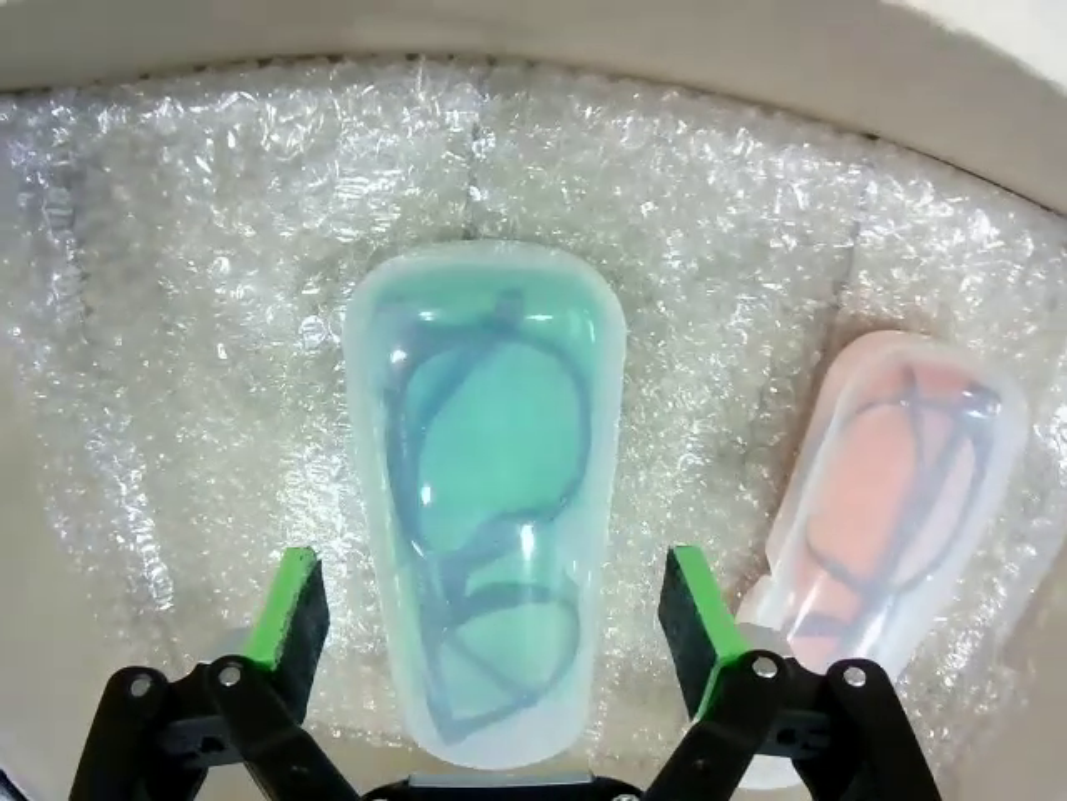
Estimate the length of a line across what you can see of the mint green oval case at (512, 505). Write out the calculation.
Physical size ≈ 6.5 cm
Edges: (364, 505), (611, 505)
Apparent size = 611 - 364 = 247 px
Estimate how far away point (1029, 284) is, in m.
0.12
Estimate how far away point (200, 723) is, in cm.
7.9
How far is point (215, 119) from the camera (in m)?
0.11
